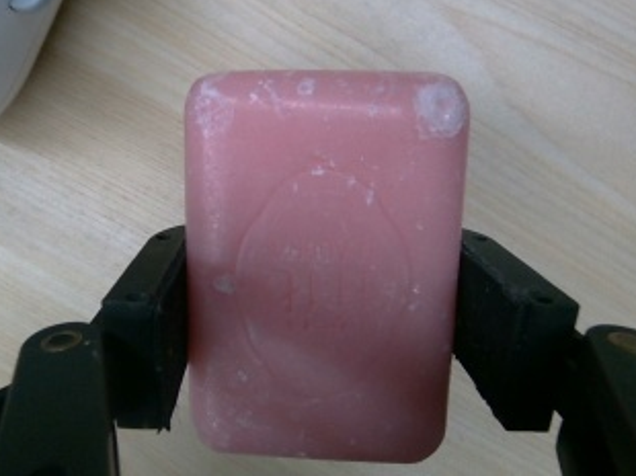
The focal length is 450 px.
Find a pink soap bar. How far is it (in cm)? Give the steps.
Position in the image: (327, 152)
Opposite edges: (189, 266), (456, 266)
Span in pixels = 456 - 189 = 267 px
Real span ≈ 4.9 cm
Depth = focal length · real span / span in pixels = 450 · 4.9 / 267 = 8.3 cm
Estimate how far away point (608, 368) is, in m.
0.06
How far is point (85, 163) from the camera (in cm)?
15.9
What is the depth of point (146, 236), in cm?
16.0
